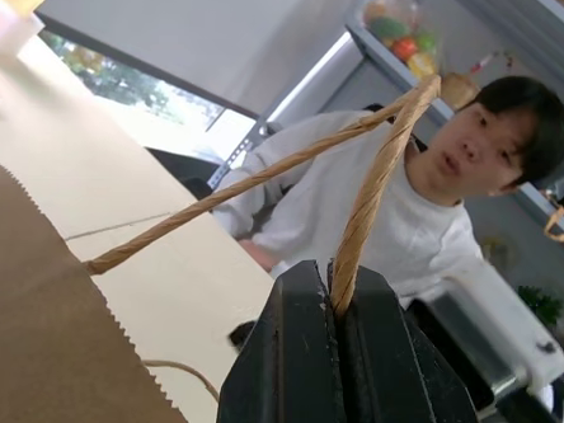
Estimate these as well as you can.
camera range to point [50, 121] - 55.5 cm.
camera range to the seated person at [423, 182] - 91.6 cm.
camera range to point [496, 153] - 85.4 cm.
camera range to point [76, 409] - 10.0 cm.
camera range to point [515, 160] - 85.1 cm.
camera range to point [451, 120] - 90.1 cm.
